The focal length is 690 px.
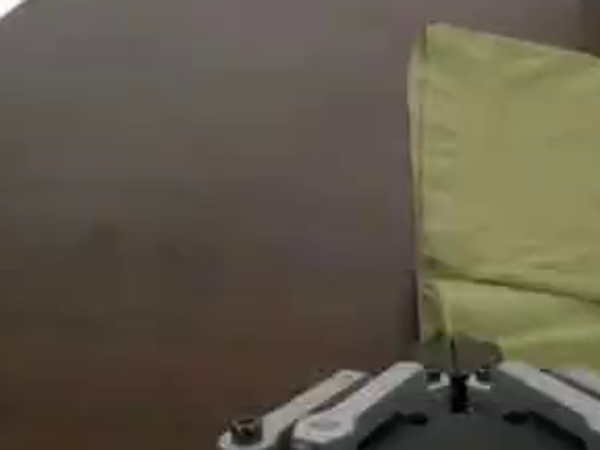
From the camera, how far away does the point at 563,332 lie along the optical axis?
260 mm

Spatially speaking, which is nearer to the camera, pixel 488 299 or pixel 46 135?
pixel 488 299

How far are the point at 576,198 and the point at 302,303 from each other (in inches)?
6.15

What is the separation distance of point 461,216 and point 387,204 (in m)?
0.038

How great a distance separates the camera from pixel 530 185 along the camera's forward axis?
34.4cm

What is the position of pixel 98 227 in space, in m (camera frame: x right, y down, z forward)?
(-0.087, 0.000, 0.326)

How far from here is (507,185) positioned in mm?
344

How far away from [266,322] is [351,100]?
0.183m

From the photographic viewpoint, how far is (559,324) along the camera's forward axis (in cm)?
26.7

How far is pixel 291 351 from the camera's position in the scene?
0.268 metres

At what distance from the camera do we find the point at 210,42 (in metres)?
0.472

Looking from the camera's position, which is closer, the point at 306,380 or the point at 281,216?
the point at 306,380

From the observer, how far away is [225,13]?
50.8 centimetres

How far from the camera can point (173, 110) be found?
1.321ft

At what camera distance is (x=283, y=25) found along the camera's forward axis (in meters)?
0.496

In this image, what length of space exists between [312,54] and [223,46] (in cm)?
5.9

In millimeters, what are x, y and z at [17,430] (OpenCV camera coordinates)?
(-90, 67, 246)

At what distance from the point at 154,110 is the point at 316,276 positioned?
0.162m

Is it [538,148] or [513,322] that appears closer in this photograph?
[513,322]

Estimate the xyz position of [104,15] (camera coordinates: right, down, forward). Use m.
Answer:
(-0.134, -0.148, 0.503)

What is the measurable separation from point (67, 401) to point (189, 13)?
1.084 ft
